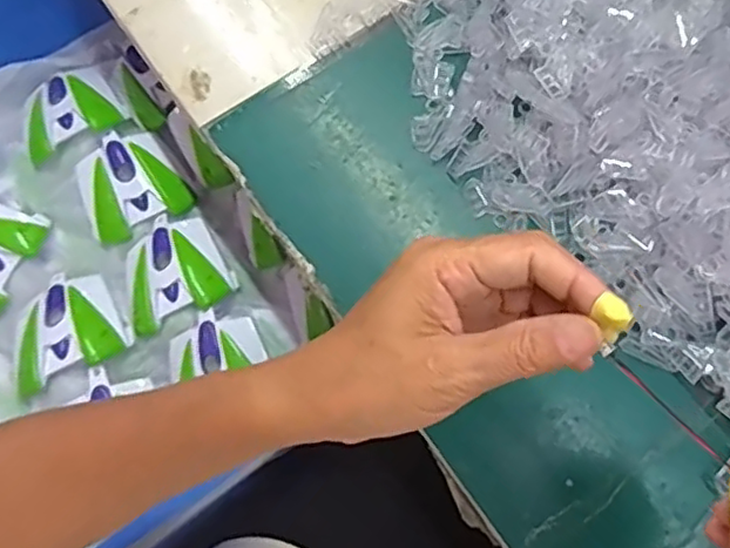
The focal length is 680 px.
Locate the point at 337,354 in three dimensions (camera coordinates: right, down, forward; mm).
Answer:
(-9, 29, 264)

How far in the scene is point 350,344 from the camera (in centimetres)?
26.3

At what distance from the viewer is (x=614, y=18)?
0.407 metres

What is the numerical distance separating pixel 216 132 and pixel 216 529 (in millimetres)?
304

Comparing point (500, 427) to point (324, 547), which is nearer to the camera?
point (500, 427)

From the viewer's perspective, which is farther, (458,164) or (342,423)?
(458,164)

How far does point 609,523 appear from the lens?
0.393m

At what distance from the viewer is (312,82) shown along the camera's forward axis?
48.1 centimetres

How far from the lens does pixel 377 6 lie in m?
0.485

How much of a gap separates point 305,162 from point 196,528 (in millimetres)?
303

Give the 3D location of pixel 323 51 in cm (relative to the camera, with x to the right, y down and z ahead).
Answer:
(-2.9, -16.0, 48.5)

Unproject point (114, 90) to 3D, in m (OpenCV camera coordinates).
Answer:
(-0.243, -0.182, 0.700)

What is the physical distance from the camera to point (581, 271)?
0.817 feet

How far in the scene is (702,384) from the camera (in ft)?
1.312

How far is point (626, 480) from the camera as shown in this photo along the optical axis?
1.298 ft

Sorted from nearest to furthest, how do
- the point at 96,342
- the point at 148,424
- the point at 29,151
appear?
the point at 148,424
the point at 96,342
the point at 29,151

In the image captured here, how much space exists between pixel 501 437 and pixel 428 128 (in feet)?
0.671

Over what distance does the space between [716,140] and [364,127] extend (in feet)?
0.753

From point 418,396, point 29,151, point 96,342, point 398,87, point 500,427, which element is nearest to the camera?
point 418,396

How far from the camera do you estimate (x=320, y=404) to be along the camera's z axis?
26.1cm

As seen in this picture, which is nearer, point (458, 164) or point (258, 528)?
point (458, 164)

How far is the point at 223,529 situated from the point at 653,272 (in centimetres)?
37.9

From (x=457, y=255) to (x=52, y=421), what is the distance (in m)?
0.207
